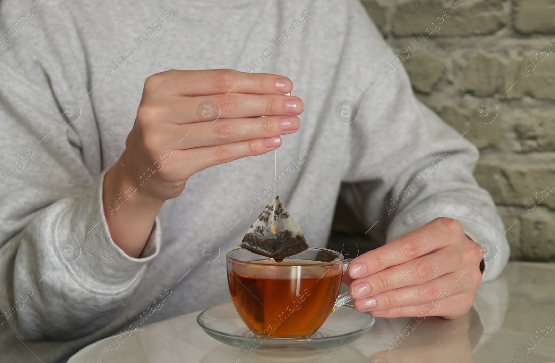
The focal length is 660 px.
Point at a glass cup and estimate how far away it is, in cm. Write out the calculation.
Pixel: (285, 290)
Edge pixels: (230, 292), (348, 292)
Span in pixels = 348 - 230 = 118 px
Physical span ≈ 9.1 cm
Distance = focal length * physical span / span in pixels = 660 * 9.1 / 118 = 50.9 cm
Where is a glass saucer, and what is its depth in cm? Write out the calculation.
Pixel: (321, 340)
Edge pixels: (201, 327), (369, 329)
Span in pixels = sqrt((369 - 201)^2 + (329 - 327)^2) = 168 px
Physical span ≈ 13.2 cm
Distance = focal length * physical span / span in pixels = 660 * 13.2 / 168 = 51.9 cm
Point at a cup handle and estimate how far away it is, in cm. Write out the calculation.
Pixel: (344, 295)
Edge pixels: (334, 311), (348, 258)
Span in pixels = sqrt((348 - 334)^2 + (311 - 258)^2) = 55 px
Physical span ≈ 4.5 cm
Distance = focal length * physical span / span in pixels = 660 * 4.5 / 55 = 54.0 cm
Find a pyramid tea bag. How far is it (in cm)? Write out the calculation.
Pixel: (274, 233)
Edge pixels: (248, 230), (304, 237)
Span in pixels = sqrt((304 - 248)^2 + (237 - 230)^2) = 56 px
Physical span ≈ 4.6 cm
Distance = focal length * physical span / span in pixels = 660 * 4.6 / 56 = 54.2 cm
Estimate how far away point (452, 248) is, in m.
0.593
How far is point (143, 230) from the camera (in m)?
0.620
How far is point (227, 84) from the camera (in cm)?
52.9
